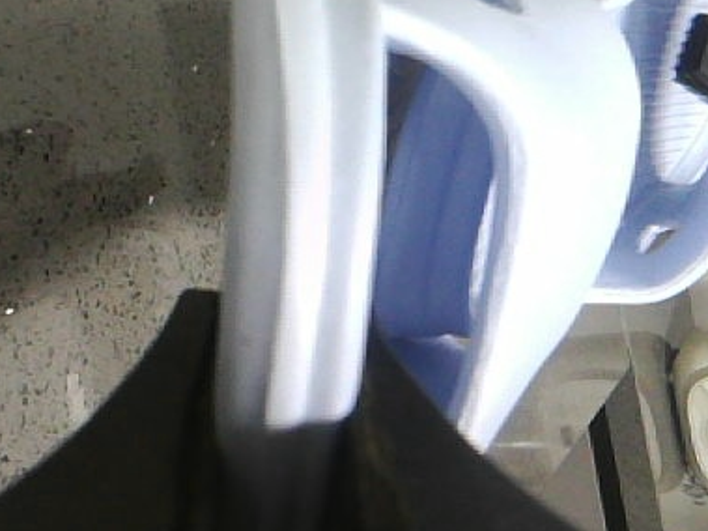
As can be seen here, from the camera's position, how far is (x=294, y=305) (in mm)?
95

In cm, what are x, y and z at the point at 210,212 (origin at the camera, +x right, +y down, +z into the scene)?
(-6.0, -2.2, 37.9)

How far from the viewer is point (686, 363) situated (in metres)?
1.374

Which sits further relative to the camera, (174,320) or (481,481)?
(174,320)

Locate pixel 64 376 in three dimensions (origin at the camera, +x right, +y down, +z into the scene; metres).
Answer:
(-0.093, 0.036, 0.294)

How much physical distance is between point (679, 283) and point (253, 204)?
0.857 feet

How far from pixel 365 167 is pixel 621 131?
0.288 feet

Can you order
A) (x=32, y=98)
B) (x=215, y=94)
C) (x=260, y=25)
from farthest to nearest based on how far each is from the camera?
(x=215, y=94)
(x=32, y=98)
(x=260, y=25)

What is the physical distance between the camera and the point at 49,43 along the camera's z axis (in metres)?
0.301

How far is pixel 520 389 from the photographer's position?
16.8 cm

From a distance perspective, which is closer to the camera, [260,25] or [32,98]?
[260,25]

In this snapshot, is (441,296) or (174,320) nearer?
(174,320)

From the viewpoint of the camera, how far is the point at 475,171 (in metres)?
0.174

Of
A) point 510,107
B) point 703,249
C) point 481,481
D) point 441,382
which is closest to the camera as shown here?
point 481,481

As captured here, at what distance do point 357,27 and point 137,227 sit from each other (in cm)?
24.1

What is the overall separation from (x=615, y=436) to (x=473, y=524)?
1.155 metres

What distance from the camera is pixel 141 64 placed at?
34.7 cm

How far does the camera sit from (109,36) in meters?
0.331

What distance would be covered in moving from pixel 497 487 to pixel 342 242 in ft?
0.096

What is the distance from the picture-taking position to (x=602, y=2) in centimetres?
24.1

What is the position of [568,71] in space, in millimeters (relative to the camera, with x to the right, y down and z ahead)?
(36, -33, 155)

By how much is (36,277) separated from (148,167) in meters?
0.074

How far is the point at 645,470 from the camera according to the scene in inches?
46.09
